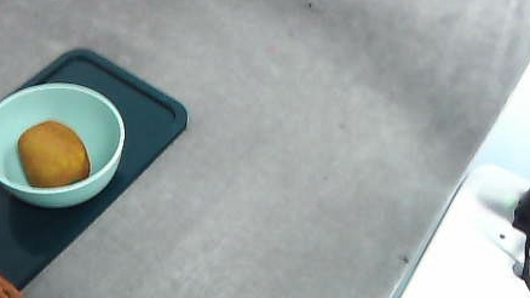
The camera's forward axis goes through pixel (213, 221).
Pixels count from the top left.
(1) Relative to the camera, what is the 3D location of the yellow-brown fruit? Give three values in mm along the axes x right, y up, z backward.
Solution: (-137, 57, -472)
